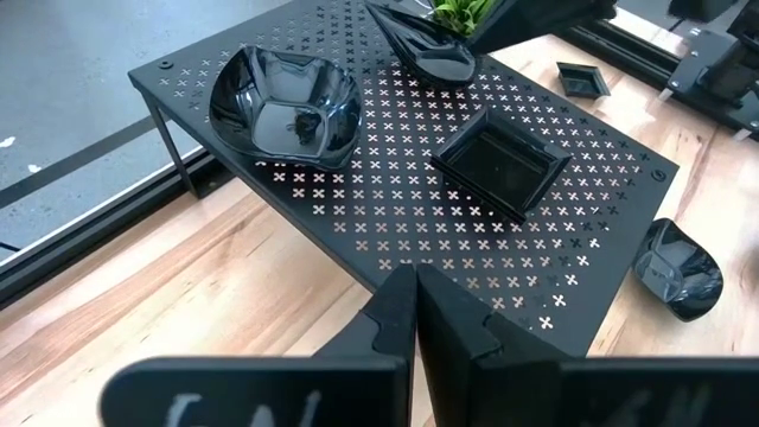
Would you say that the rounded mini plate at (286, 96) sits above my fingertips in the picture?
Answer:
Yes.
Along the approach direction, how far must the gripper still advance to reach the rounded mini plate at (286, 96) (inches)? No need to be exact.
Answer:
6 inches more.
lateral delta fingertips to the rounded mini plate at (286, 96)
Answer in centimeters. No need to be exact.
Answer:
Estimate: 7 centimeters to the left.
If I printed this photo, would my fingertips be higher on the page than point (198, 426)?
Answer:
Yes.
